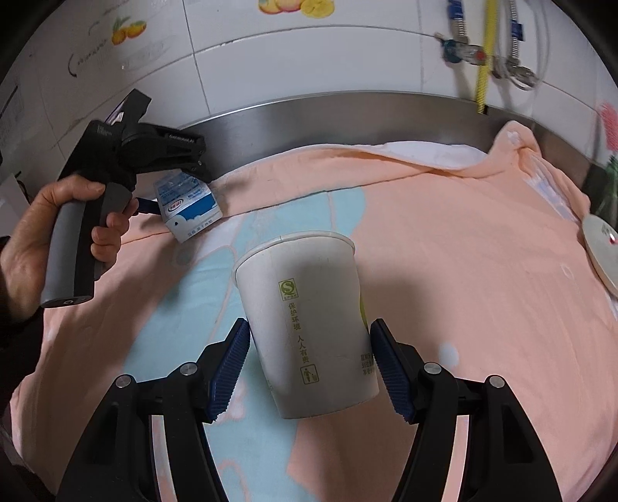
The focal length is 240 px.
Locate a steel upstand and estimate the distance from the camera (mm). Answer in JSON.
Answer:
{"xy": [347, 112], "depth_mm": 282}

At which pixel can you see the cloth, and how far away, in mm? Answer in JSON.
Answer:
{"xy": [463, 270], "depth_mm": 192}

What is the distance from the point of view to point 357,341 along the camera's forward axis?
9.9 cm

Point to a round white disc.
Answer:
[602,251]

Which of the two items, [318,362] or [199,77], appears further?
[199,77]

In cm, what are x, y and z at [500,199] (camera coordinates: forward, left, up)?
(25.2, -28.0, 9.2)

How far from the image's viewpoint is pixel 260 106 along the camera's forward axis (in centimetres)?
26.4

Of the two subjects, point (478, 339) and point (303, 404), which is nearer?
point (303, 404)

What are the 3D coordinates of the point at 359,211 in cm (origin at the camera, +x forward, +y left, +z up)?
(26.5, -5.9, 5.9)

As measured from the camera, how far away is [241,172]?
11.86 inches

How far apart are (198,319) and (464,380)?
0.671 ft

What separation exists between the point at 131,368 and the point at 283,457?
0.161 metres

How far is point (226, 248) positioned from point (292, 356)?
188 millimetres

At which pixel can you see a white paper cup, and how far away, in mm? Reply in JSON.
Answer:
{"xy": [304, 320], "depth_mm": 94}

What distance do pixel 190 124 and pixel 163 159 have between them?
15.1cm

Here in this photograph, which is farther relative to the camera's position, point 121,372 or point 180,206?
point 180,206

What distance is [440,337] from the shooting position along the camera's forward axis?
15.7 cm

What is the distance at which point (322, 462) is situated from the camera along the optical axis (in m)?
0.113

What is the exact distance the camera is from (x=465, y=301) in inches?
6.77

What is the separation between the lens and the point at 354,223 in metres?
0.252

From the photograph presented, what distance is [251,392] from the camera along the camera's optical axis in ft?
0.495

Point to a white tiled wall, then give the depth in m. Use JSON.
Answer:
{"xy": [309, 58], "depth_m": 0.233}
